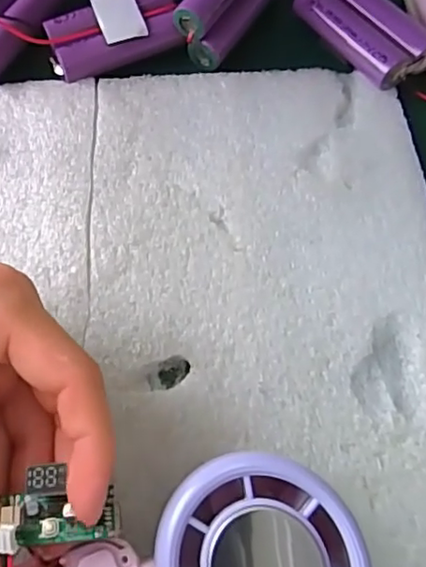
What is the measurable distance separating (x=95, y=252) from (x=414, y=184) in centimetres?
14.1

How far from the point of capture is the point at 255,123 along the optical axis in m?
0.265

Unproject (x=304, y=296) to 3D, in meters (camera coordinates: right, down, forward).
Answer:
(0.036, 0.004, 0.245)

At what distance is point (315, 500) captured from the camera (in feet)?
0.567

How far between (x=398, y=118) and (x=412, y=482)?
15.4cm

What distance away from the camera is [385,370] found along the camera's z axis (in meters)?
0.242

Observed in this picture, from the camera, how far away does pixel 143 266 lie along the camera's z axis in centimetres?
23.9

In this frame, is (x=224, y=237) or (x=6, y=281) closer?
(x=6, y=281)

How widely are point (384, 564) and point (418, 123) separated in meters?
0.182

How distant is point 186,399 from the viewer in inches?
8.99

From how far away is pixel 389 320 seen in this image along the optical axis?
0.807ft

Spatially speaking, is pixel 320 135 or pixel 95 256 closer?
pixel 95 256

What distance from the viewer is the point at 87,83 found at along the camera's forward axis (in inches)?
10.42

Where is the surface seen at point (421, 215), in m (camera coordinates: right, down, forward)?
(0.087, -0.030, 0.261)

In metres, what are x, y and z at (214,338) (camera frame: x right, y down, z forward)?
(0.000, 0.021, 0.235)

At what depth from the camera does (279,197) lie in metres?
0.254

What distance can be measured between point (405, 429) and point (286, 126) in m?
0.133

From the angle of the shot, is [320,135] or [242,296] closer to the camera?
[242,296]

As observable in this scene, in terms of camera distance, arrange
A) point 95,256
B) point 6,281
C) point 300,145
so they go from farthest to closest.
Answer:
point 300,145 > point 95,256 > point 6,281

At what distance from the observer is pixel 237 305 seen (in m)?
0.240

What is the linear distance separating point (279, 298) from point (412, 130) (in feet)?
0.345

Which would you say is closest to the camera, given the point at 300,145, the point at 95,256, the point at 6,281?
the point at 6,281

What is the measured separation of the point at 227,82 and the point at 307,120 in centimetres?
4.2
